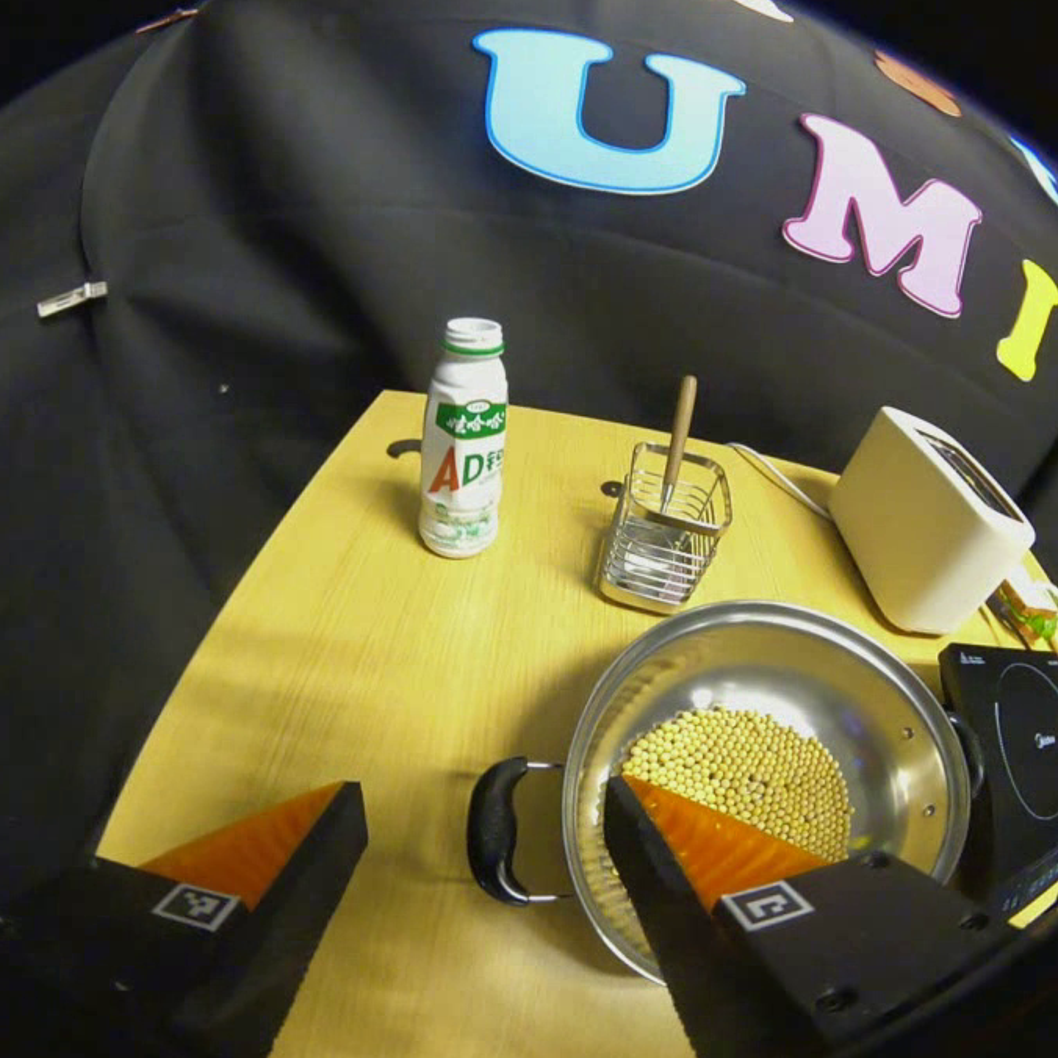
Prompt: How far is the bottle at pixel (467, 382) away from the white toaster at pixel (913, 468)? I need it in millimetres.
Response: 432

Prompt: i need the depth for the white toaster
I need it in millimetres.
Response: 360

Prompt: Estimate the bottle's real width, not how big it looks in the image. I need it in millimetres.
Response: 55

